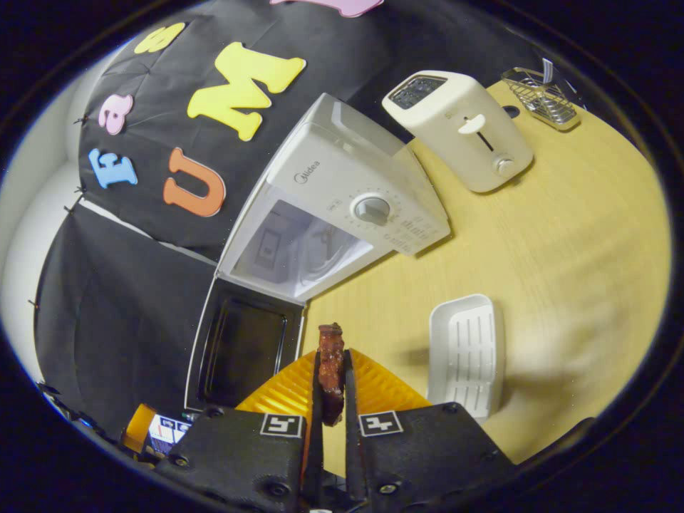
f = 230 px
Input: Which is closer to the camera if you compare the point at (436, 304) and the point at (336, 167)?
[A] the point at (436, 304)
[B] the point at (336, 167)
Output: [B]
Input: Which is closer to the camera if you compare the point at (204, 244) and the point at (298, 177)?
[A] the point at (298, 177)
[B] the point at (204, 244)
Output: [A]
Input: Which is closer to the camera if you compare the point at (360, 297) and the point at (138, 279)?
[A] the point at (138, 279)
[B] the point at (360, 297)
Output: [B]
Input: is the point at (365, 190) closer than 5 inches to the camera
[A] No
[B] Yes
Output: [A]
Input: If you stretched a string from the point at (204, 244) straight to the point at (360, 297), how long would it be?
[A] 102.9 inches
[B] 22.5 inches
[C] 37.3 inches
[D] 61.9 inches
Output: [C]
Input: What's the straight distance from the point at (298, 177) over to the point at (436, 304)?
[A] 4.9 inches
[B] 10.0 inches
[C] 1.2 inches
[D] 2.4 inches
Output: [B]
